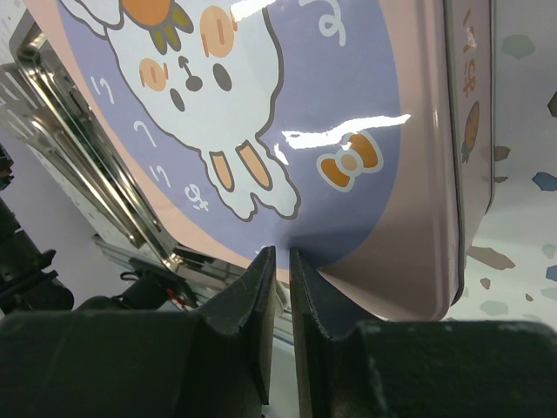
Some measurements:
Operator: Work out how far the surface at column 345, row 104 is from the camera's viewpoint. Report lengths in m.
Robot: 0.095 m
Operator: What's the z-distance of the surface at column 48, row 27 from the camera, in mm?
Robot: 158 mm
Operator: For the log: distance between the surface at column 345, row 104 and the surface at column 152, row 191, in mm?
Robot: 148 mm
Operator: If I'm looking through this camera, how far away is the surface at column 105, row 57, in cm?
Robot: 14.9 cm
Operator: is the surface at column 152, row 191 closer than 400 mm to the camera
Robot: Yes
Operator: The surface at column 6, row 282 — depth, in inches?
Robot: 16.5 in
